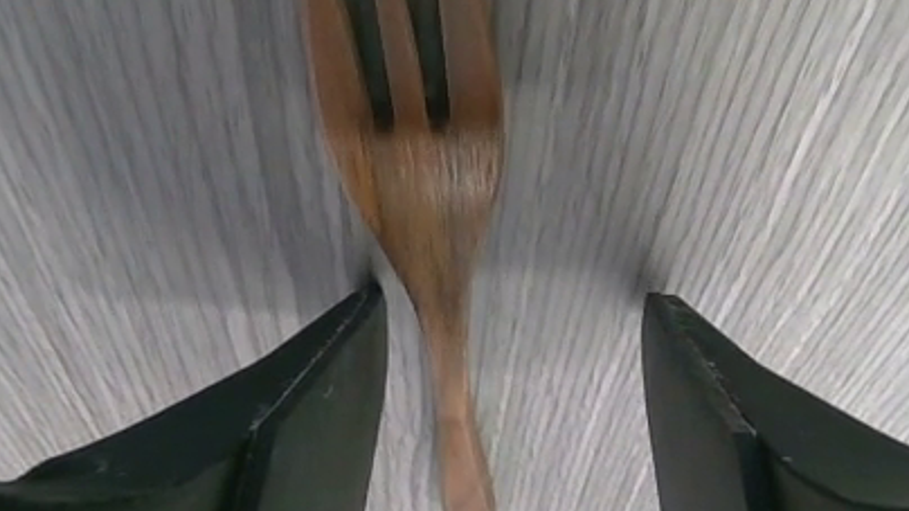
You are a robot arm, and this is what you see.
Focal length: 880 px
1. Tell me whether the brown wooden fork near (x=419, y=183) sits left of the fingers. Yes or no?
yes
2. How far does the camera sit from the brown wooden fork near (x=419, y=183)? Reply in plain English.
About 0.123m.
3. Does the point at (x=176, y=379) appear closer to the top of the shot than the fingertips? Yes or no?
No.
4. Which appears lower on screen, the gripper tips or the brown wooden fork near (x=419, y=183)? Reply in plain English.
The gripper tips are lower in the photo.
